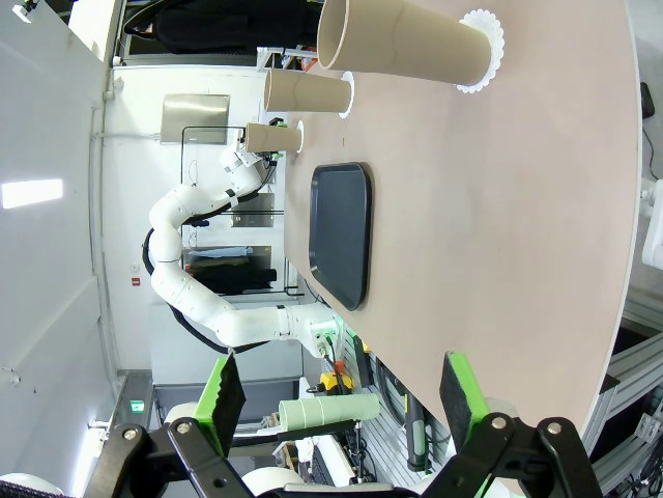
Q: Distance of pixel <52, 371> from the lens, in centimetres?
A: Its depth is about 240.2 centimetres.
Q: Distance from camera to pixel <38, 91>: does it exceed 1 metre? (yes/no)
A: yes
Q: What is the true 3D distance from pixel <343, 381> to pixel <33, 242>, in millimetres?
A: Just about 2625 millimetres.
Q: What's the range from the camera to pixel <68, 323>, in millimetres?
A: The depth is 2877 millimetres.
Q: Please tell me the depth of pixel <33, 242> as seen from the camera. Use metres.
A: Approximately 2.220 metres.
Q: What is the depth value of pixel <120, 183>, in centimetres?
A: 387.4 centimetres from the camera.
